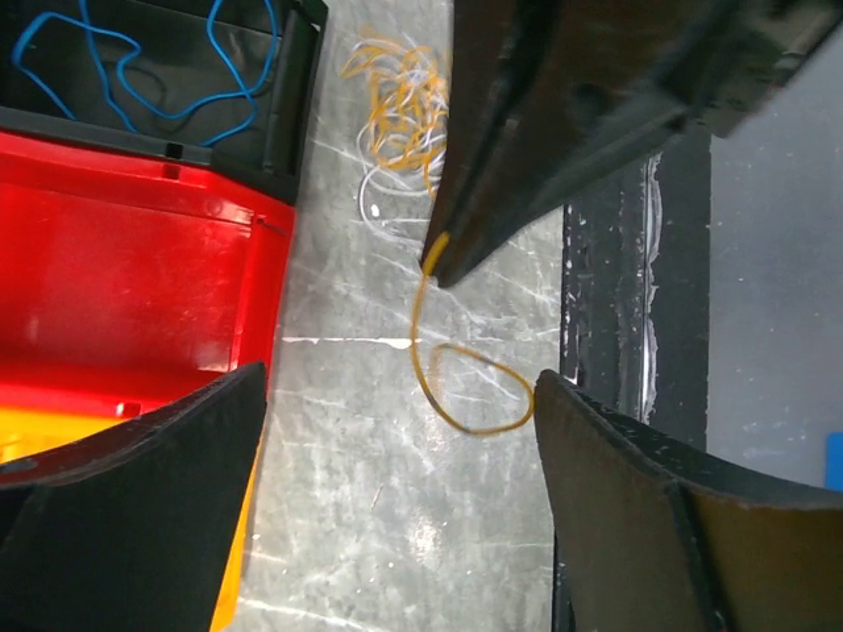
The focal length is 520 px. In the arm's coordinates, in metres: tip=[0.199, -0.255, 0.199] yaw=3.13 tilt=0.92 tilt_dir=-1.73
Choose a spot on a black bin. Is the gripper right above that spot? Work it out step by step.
Black bin: pixel (179, 69)
Where the gripper would land: (357, 354)
Offset right in the image ≈ -0.111 m
Offset up in the image ≈ 0.173 m
Image right, in the arm's axes = (cos(yaw), sin(yaw)) = (cos(3.13), sin(3.13)) = (-1.000, 0.012)
Image up, in the arm's axes = (-sin(yaw), cos(yaw)) = (-0.012, -1.000)
Move = offset right × image right + offset up × image up = -0.111 × (-1.000, 0.012) + 0.173 × (-0.012, -1.000) = (0.109, -0.174) m
Goal = tip + move = (0.199, -0.255) + (0.109, -0.174) = (0.308, -0.429) m
Length of the move = √(0.109² + (-0.174)²) = 0.205 m
Lined up (within 0.02 m)? 0.205 ≥ 0.02, so no
